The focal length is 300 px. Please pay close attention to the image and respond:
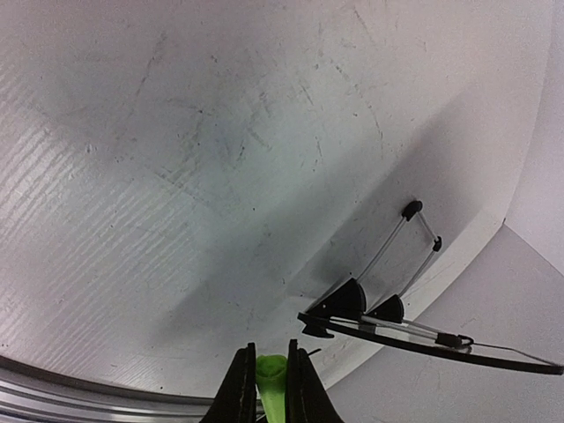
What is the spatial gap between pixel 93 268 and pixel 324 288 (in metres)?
0.209

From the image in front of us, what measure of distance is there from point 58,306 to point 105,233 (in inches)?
2.46

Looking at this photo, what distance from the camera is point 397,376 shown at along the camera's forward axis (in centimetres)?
64.3

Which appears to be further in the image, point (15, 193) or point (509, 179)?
point (509, 179)

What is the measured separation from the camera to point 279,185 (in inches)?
6.77

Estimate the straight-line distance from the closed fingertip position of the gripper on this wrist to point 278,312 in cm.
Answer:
17.4

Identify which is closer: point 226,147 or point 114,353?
point 226,147

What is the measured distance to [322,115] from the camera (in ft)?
0.516

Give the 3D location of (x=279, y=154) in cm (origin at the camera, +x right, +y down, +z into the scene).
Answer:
(0.3, -2.7, 15.9)

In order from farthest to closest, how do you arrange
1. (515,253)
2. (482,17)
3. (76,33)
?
(515,253) → (482,17) → (76,33)

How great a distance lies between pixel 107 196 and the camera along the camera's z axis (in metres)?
0.121

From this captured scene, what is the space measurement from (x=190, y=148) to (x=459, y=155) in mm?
279

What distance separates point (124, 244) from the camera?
141 millimetres

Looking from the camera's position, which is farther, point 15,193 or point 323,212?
point 323,212

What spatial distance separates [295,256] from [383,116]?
118mm

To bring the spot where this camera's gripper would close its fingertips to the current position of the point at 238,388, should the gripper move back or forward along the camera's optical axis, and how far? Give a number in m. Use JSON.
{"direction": "back", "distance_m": 0.027}

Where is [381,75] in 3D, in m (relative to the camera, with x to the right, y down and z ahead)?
(0.064, -0.078, 0.161)

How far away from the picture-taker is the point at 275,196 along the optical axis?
17.5cm

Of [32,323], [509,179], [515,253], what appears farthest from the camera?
[515,253]

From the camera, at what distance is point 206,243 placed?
170mm

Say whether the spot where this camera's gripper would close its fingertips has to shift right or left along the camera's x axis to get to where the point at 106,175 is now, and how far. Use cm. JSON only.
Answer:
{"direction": "left", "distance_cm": 7.4}

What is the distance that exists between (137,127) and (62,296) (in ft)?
0.353

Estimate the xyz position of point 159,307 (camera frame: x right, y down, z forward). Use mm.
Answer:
(-75, 66, 180)

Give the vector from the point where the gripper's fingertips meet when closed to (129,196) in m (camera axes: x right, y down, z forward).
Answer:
(-0.068, -0.056, 0.034)

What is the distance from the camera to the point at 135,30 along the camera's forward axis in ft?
0.293

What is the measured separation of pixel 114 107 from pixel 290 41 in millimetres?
82

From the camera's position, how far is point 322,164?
0.179 metres
